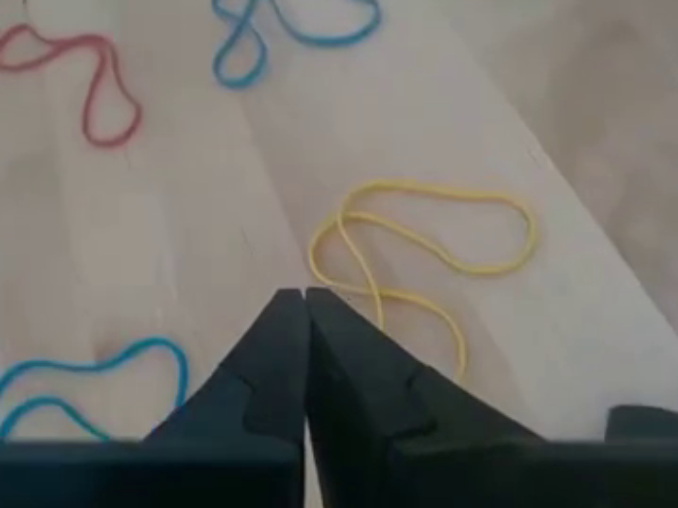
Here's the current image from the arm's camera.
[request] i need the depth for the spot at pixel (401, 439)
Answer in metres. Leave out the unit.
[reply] 0.064
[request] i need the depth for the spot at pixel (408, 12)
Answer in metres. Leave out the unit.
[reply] 0.264
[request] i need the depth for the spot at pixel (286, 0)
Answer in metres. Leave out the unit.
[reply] 0.285
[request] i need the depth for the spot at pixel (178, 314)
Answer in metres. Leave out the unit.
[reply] 0.236
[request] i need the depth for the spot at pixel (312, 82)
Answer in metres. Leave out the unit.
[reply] 0.262
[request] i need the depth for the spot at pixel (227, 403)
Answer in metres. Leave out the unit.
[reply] 0.067
